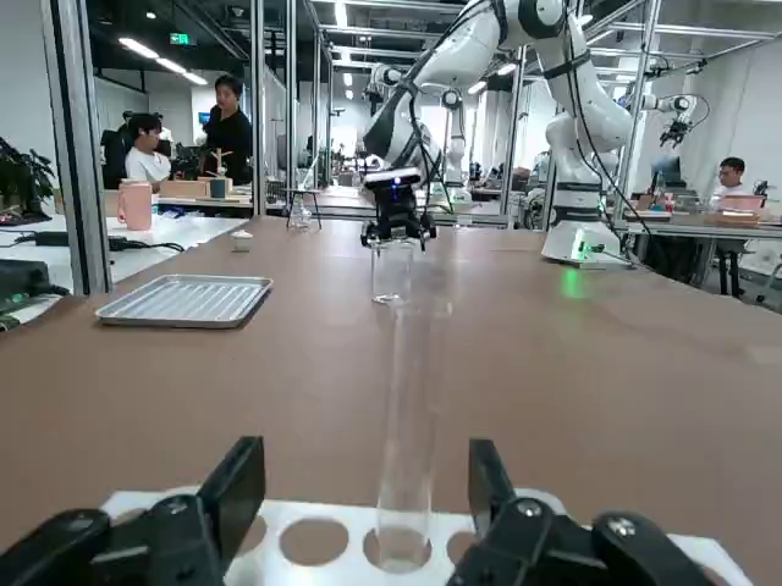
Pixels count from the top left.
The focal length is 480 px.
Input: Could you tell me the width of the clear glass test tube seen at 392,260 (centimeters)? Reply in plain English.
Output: I'd estimate 6.8 cm.
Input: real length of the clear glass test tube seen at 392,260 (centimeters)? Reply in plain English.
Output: Probably 10.9 cm.
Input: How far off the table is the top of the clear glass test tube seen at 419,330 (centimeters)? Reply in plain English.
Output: It reaches 17.8 cm.
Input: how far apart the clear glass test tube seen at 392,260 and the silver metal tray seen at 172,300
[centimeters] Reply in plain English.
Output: Roughly 36.1 cm.
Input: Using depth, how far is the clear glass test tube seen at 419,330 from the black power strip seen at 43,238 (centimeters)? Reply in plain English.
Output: ~138.6 cm
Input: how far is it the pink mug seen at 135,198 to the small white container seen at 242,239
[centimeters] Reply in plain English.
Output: I'd say 56.5 cm.
